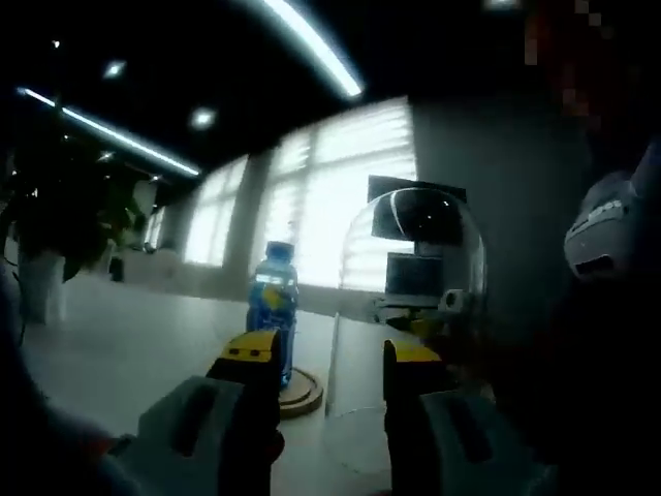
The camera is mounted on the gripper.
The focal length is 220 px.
What depth would a depth sensor at the camera report for the blue Mizone bottle seen at column 273, row 310 in centimetres? A rough figure will do.

26 centimeters

How do pixel column 304, row 212 and pixel column 495, row 307 compare, which is closer to the camera?

pixel column 495, row 307

Quick check: how far is pixel column 304, row 212 from the blue Mizone bottle seen at column 273, row 310 in centimetres? A rough figure will do.

191 centimeters

Looking at this photo, is pixel column 178, row 234 or pixel column 473, row 206 farther from where the picture was taken?

pixel column 178, row 234

Tell me the distance between pixel column 178, row 234 and pixel column 304, row 132. (Unit: centimetres) A rough figure will do.

348 centimeters

Is the camera more than 100 centimeters away from pixel column 297, row 211? Yes or no?

yes

What's the distance from my viewpoint to pixel column 458, row 142 in centimetres? A rough figure will do.

148 centimeters

